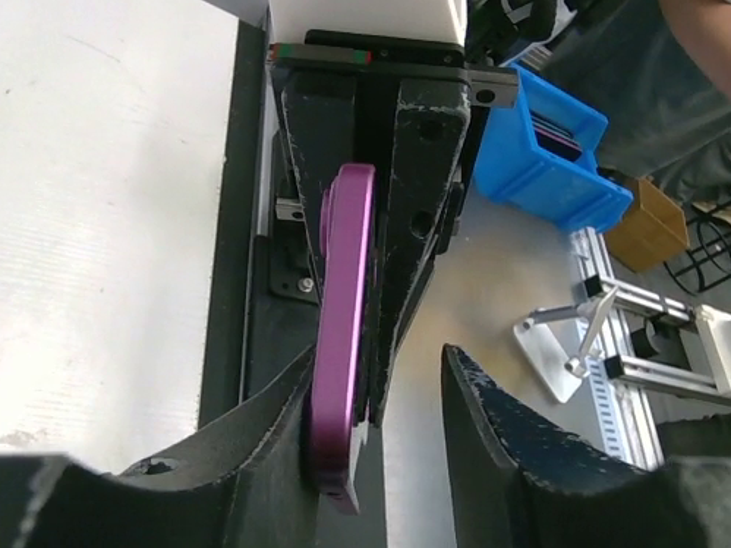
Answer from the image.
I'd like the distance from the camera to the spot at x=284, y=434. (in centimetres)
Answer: 9.1 centimetres
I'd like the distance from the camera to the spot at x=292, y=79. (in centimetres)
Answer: 17.9 centimetres
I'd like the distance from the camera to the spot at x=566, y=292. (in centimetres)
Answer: 80.5 centimetres
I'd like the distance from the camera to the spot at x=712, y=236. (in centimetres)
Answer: 346.2 centimetres
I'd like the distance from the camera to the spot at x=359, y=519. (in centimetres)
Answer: 47.3 centimetres
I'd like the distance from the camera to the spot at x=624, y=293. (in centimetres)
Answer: 83.7 centimetres
